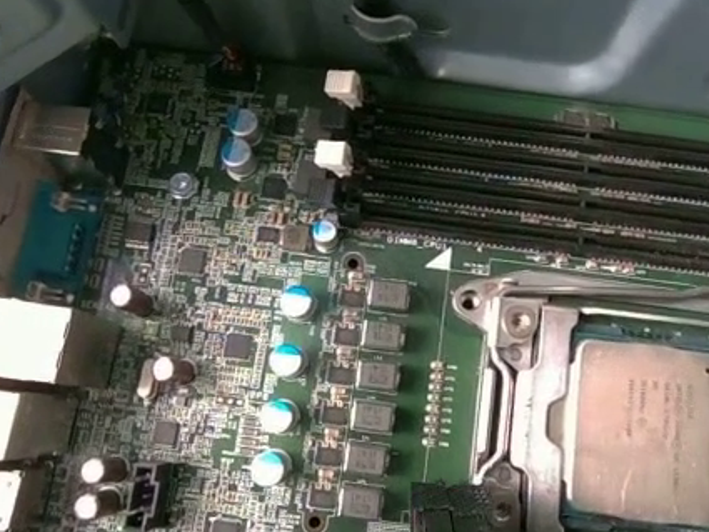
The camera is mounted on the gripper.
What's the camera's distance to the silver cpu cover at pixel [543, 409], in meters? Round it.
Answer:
I'd estimate 0.16 m.
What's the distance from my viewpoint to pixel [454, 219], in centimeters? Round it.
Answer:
18 cm.
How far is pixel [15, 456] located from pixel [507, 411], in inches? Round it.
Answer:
Around 4 in, point to point.
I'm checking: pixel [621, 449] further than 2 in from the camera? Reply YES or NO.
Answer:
YES
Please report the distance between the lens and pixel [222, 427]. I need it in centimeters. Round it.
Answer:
It's roughly 17 cm from the lens.
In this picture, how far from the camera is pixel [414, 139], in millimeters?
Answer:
The depth is 184 mm.
